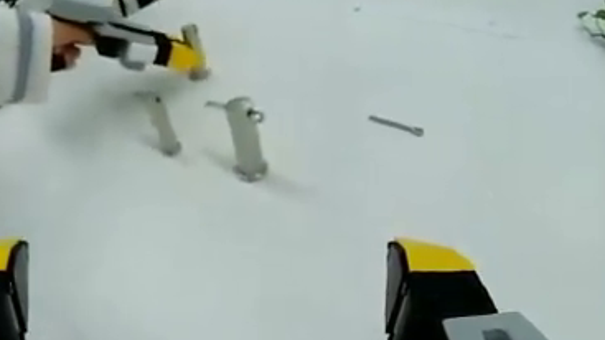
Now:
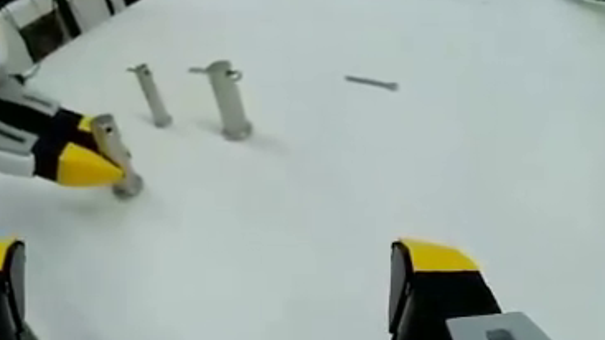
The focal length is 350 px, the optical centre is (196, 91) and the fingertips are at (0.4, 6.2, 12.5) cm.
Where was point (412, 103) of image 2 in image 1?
[434, 145]
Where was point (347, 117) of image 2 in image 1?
[367, 158]
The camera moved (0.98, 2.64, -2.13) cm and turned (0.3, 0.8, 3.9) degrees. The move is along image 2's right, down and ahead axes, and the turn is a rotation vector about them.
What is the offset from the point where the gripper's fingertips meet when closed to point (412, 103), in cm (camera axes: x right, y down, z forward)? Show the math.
Same point in image 1: (434, 145)
Lens distortion: too large to triangulate
Estimated depth ≈ 25.2 cm
Right of the camera ≈ 18.0 cm
Down from the camera ≈ 1.0 cm
Offset = (right, down, depth) − fingertips = (18.0, 1.0, 25.2) − (0.4, 6.2, 12.5) = (17.6, -5.2, 12.7) cm
Would the fingertips close on that exact spot? no
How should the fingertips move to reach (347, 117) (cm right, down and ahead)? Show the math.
Same point in image 1: (367, 158)
Lens distortion: too large to triangulate
Estimated depth ≈ 26.6 cm
Right of the camera ≈ 12.2 cm
Down from the camera ≈ 2.1 cm
Offset = (right, down, depth) − fingertips = (12.2, 2.1, 26.6) − (0.4, 6.2, 12.5) = (11.8, -4.1, 14.1) cm
Would the fingertips close on that exact spot? no
